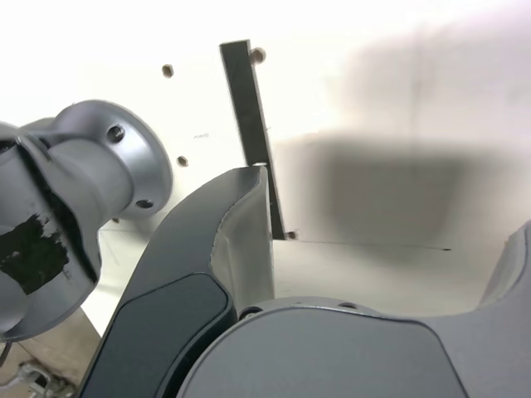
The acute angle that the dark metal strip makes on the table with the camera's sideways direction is 79°.
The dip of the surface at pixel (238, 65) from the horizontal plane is 0°.
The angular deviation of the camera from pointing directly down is 37°.
